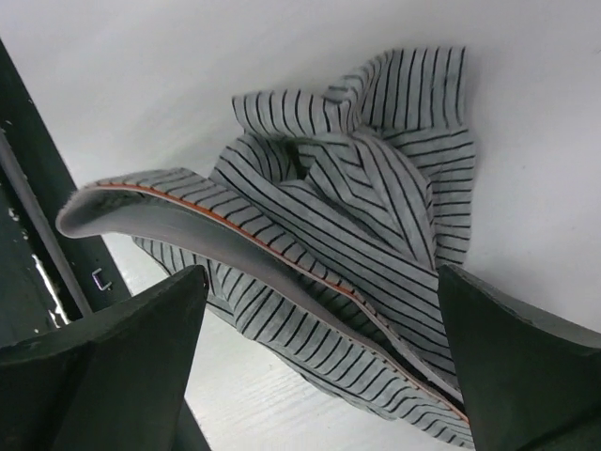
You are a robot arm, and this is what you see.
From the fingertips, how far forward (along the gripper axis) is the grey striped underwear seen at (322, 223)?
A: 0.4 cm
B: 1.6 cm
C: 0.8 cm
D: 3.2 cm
D
